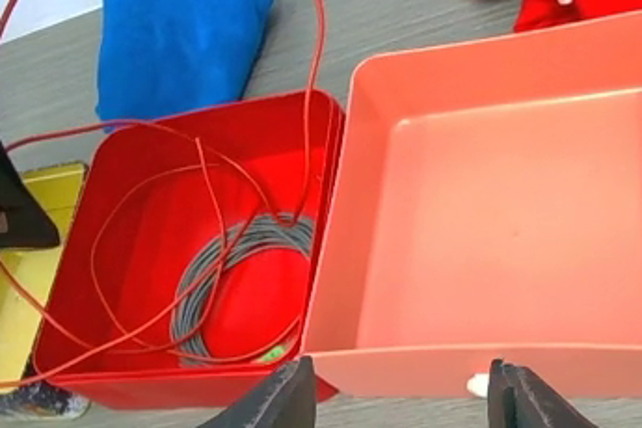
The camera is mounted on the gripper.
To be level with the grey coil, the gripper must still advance 25.6 centimetres.
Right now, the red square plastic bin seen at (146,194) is 43.8 centimetres from the gripper tips.
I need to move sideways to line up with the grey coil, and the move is 9.6 centimetres to the left.
